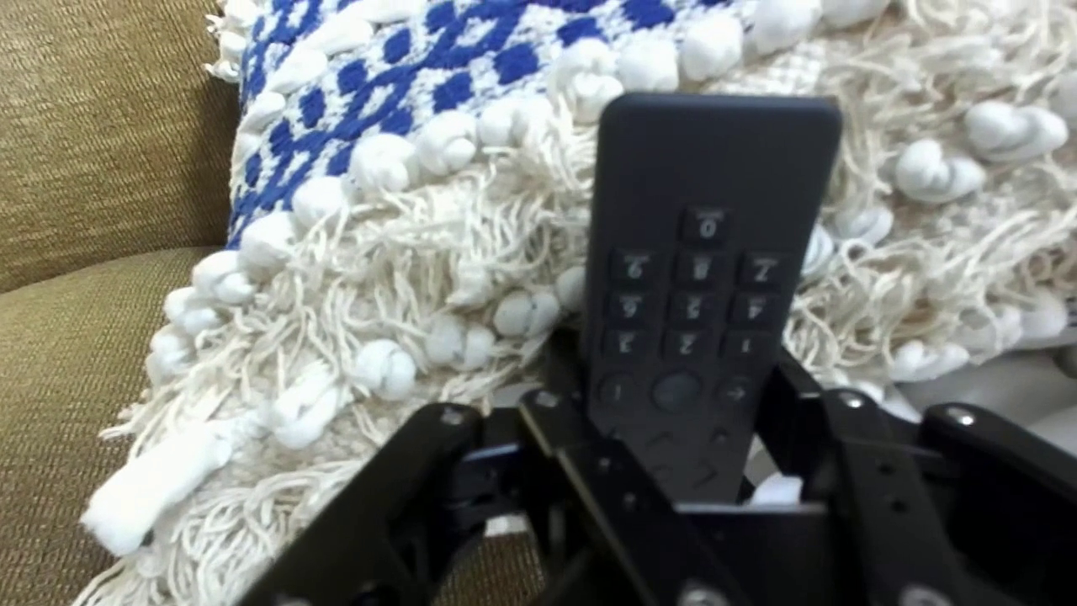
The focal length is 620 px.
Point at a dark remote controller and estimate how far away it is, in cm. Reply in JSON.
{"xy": [716, 162], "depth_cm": 11.7}
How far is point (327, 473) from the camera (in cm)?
15.9
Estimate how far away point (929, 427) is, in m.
0.12
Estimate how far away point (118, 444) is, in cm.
34.1
